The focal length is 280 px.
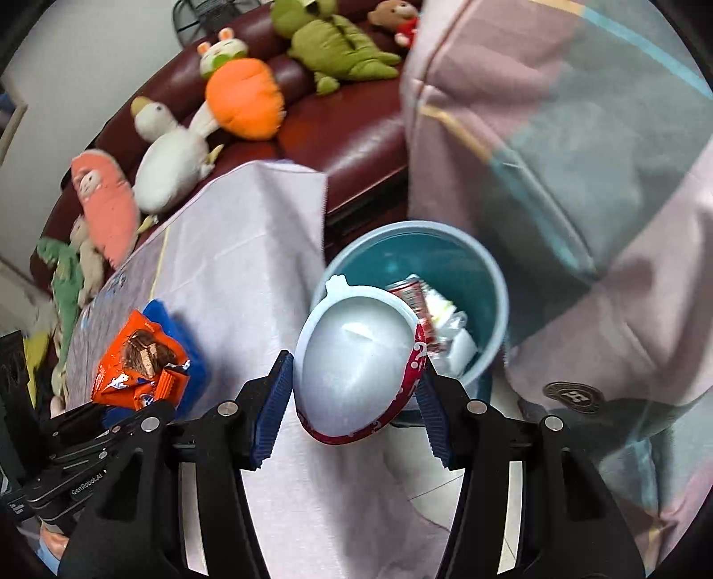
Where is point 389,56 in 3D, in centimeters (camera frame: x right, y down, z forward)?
(11.5, -71.2, 62.0)

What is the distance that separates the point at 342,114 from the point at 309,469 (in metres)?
0.72

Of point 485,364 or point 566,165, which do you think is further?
point 485,364

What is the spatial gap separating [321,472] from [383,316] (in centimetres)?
18.2

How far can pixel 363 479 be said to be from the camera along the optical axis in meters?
0.23

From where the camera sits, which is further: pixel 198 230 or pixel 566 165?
pixel 198 230

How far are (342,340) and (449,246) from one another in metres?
0.28

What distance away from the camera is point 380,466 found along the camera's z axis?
0.28m

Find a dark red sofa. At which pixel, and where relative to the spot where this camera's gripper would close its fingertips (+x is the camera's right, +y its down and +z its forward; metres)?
(356, 133), offset (0.008, -0.378, 0.413)

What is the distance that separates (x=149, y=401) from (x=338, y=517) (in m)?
0.18

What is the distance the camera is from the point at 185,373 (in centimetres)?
16.4

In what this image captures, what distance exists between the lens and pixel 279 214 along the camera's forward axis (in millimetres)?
419

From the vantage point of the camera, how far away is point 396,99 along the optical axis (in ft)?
1.75

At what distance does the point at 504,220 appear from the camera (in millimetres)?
255

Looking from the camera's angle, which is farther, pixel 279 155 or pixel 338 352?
pixel 279 155

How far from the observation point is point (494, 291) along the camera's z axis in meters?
0.28

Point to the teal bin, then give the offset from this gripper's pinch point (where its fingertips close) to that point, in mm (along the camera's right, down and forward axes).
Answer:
(485, 276), offset (160, -49, 175)

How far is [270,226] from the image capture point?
38.0cm

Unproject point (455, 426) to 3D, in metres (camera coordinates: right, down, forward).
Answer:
(0.029, 0.040, 0.067)

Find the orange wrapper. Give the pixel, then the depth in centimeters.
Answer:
[137,361], 14.1 centimeters
